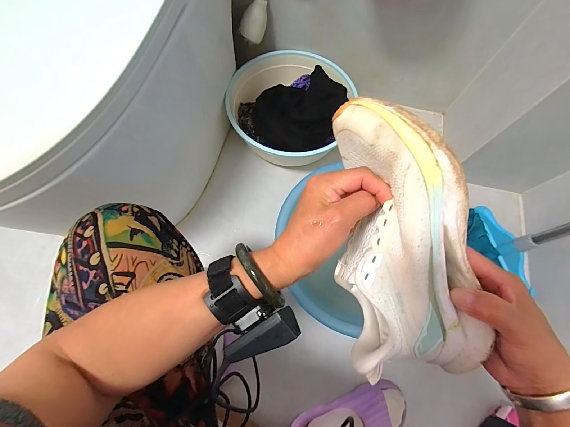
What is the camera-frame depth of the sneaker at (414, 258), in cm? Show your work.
Edge pixels: (376, 99), (425, 361)
Physical span across the view ≈ 23.6 cm
Span in the image = √((425 − 376)² + (361 − 99)²) = 267 px
Focal length ≈ 270 px
Distance = focal length × physical span ÷ span in the image = 270 × 23.6 ÷ 267 = 23.9 cm
